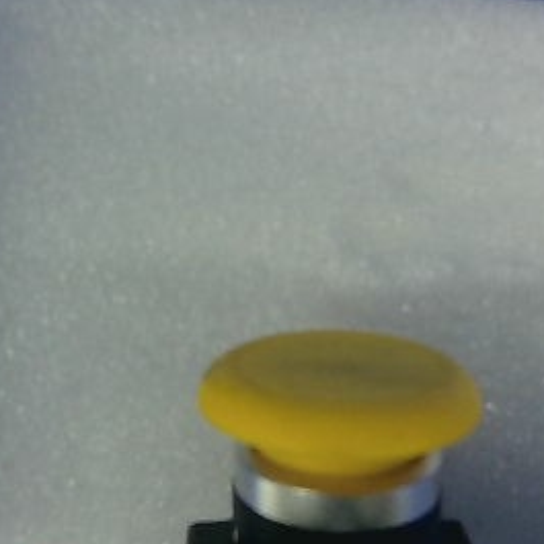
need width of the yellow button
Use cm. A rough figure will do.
5 centimetres

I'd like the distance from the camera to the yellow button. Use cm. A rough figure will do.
15 centimetres

